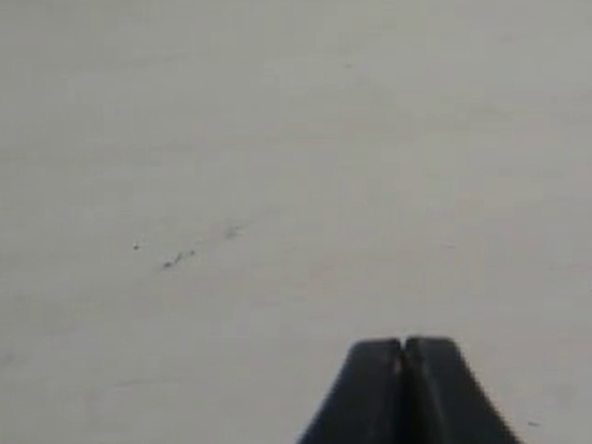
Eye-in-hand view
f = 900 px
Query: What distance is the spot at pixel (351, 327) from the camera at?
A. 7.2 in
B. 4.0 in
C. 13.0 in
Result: C.
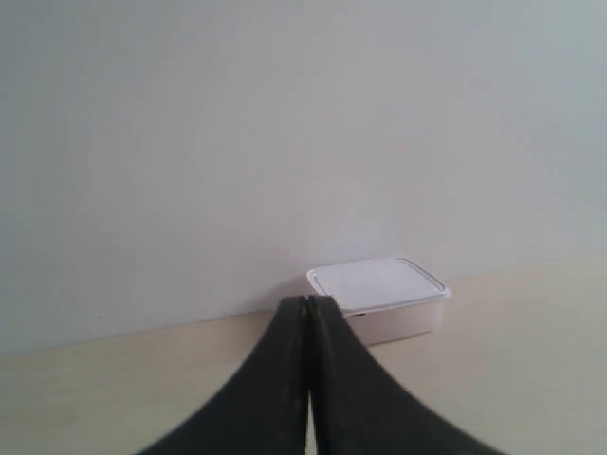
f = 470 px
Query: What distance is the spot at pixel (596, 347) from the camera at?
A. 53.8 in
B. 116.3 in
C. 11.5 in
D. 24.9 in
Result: D.
